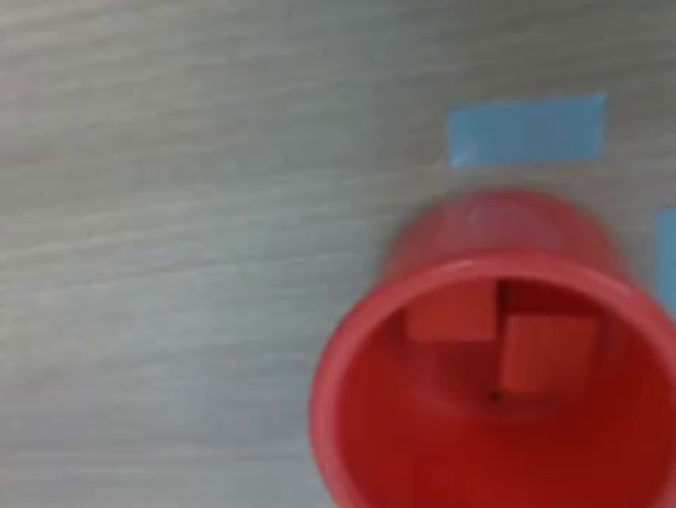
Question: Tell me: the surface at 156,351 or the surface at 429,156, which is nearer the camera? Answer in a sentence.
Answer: Measured from the camera, the closer of the surface at 156,351 and the surface at 429,156 is the surface at 429,156.

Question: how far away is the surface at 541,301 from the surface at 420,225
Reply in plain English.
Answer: Straight-line distance, the surface at 420,225 to the surface at 541,301: 4.3 cm.

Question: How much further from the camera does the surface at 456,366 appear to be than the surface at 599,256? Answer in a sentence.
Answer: The offset in depth of the surface at 456,366 relative to the surface at 599,256 is 6.7 cm.

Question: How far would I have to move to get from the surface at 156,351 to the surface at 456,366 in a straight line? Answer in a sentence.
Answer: In the real scene, the surface at 156,351 and the surface at 456,366 are separated by 10.2 cm, point to point.

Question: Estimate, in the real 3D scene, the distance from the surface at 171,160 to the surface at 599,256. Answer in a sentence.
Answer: Between the surface at 171,160 and the surface at 599,256, the distance is 13.2 cm.

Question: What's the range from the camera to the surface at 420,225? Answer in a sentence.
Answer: Looking through the camera, the surface at 420,225 is about 25.6 cm away.

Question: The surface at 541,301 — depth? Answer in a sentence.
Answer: From the lens, the surface at 541,301 is about 25.9 cm away.

